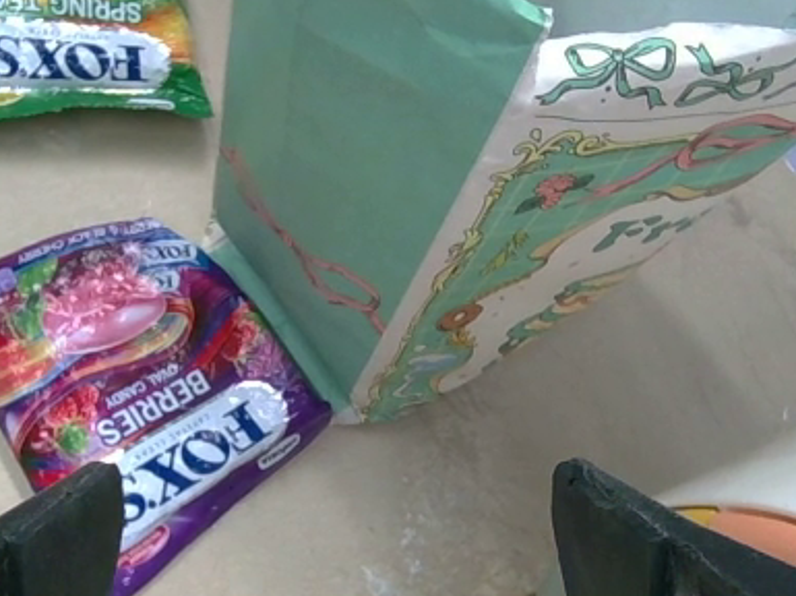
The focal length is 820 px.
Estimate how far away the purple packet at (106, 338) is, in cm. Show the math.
True size ≈ 14.3 cm
Endpoints: (43, 243), (222, 511)
Size in the image = √((222 - 43)² + (511 - 243)²) = 322 px
Depth = focal length × true size / size in the image = 820 × 14.3 / 322 = 36.4 cm
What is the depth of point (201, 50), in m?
0.45
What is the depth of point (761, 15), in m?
0.32
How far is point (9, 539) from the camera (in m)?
0.10
